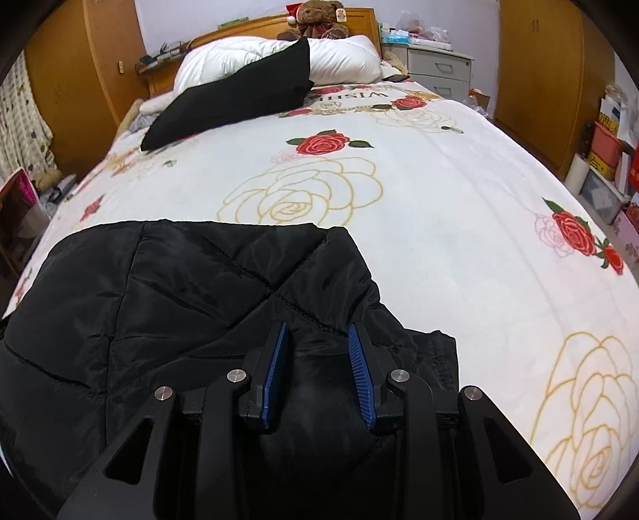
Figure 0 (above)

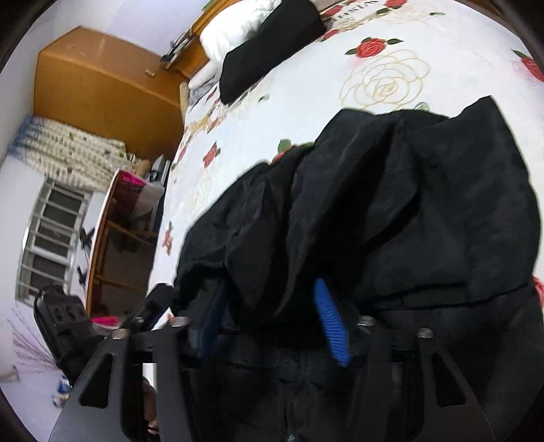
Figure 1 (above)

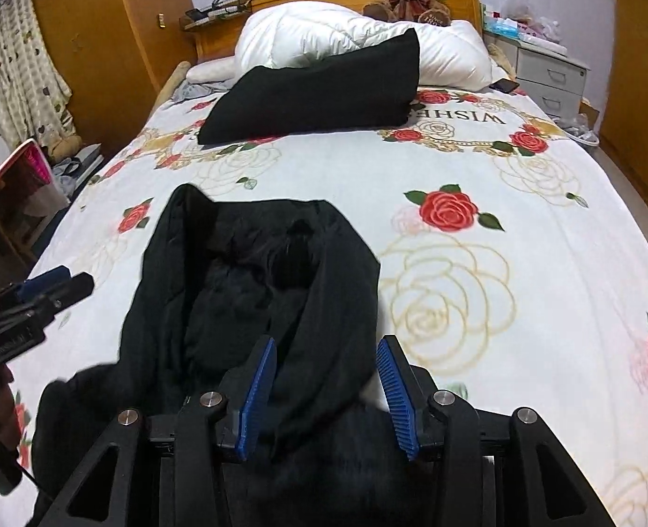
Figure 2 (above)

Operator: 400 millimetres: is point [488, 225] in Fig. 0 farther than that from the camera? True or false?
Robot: false
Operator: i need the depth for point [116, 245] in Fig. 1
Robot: ~1311 millimetres
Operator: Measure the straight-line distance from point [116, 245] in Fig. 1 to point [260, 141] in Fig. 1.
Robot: ~1503 millimetres
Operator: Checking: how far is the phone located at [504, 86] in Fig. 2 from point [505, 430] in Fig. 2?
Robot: ~1080 millimetres
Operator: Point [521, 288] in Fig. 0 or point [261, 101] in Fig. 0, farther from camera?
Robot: point [261, 101] in Fig. 0
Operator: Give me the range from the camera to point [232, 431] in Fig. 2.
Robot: ~63 millimetres
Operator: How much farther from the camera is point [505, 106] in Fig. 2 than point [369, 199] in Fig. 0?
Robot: 351 millimetres
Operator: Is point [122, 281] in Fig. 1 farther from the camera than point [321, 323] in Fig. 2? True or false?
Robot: true
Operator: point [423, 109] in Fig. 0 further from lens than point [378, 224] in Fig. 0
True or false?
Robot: true
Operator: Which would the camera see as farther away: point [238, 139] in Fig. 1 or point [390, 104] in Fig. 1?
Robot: point [238, 139] in Fig. 1
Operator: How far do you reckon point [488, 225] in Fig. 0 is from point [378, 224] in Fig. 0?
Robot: ~118 millimetres
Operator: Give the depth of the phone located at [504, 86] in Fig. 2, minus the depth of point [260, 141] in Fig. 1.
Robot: 249 millimetres
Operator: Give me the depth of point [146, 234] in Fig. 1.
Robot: ~1197 millimetres
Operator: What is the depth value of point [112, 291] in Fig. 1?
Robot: ~1088 millimetres
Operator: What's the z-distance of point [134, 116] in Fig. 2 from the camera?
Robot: ~1039 millimetres
